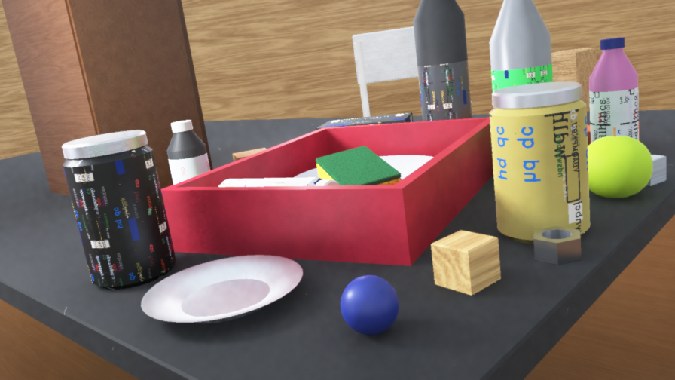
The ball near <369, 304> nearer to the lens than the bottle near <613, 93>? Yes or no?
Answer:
yes
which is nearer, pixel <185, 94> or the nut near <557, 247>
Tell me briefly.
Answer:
Should be the nut near <557, 247>.
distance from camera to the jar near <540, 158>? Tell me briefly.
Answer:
About 52.8 centimetres from the camera.
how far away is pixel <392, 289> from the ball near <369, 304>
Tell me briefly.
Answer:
Approximately 2.3 centimetres.
